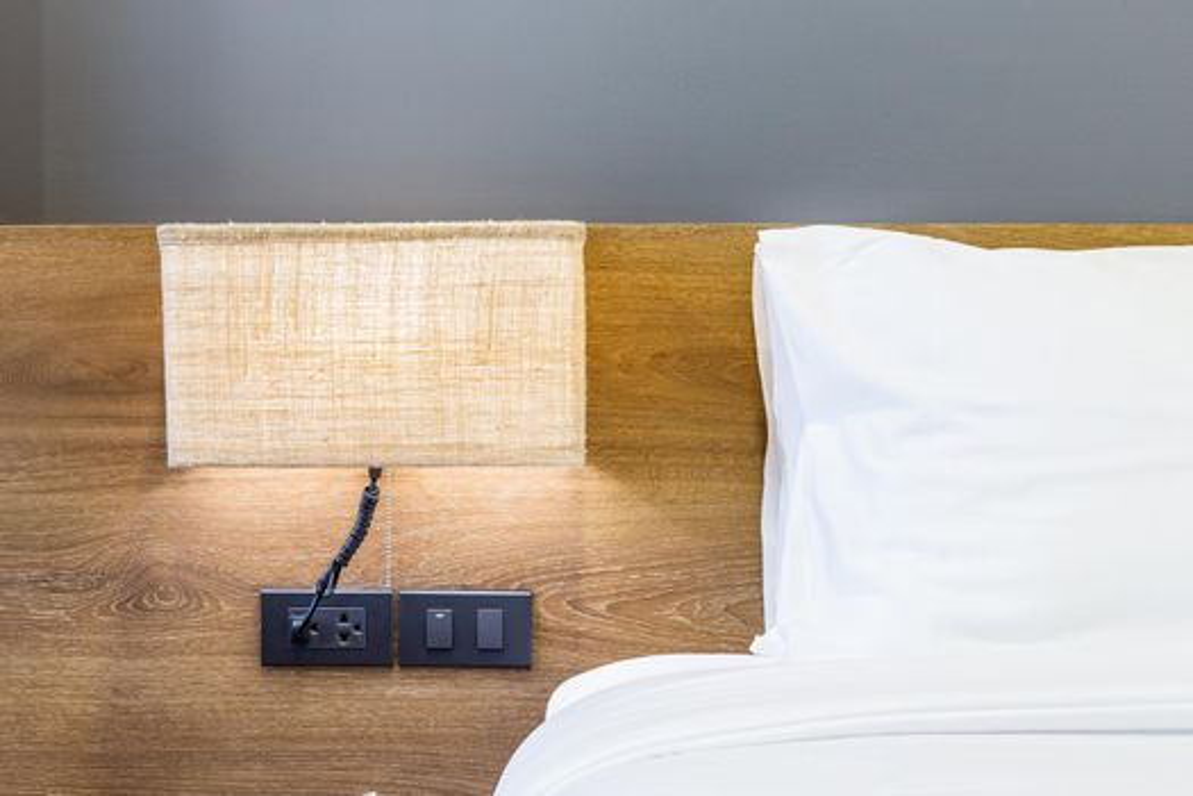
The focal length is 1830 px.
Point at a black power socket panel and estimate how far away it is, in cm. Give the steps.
Location: (330, 628)
Edges: (262, 628), (391, 628)
Span in the image = 391 - 262 = 129 px
True span ≈ 11.9 cm
Distance = focal length * true span / span in the image = 1830 * 11.9 / 129 = 168.8 cm
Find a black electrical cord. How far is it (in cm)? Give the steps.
Location: (341, 556)
Edges: (296, 642), (380, 469)
Span in the image = sqrt((380 - 296)^2 + (642 - 469)^2) = 192 px
True span ≈ 17.3 cm
Distance = focal length * true span / span in the image = 1830 * 17.3 / 192 = 164.9 cm
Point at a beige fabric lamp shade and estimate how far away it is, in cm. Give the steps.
Location: (371, 344)
Edges: (167, 344), (580, 344)
Span in the image = 580 - 167 = 413 px
True span ≈ 35.2 cm
Distance = focal length * true span / span in the image = 1830 * 35.2 / 413 = 156.0 cm
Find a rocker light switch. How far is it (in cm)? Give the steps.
Location: (464, 628)
Edges: (398, 626), (532, 628)
Span in the image = sqrt((532 - 398)^2 + (628 - 626)^2) = 134 px
True span ≈ 12.3 cm
Distance = focal length * true span / span in the image = 1830 * 12.3 / 134 = 168.0 cm
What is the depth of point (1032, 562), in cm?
143.1
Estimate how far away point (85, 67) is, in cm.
176.8
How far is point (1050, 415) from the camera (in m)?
1.476
